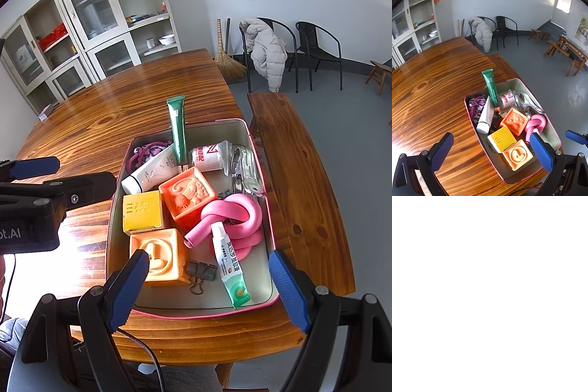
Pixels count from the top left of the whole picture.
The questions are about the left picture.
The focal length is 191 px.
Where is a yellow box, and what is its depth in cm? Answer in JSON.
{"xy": [142, 211], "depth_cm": 19.0}
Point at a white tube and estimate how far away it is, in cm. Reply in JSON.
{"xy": [150, 172], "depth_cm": 22.8}
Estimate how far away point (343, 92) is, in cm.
147.5
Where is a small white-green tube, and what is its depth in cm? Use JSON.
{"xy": [229, 262], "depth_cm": 18.0}
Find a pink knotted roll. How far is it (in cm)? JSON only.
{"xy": [235, 216], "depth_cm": 18.6}
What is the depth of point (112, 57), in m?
1.169
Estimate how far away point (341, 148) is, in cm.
112.7
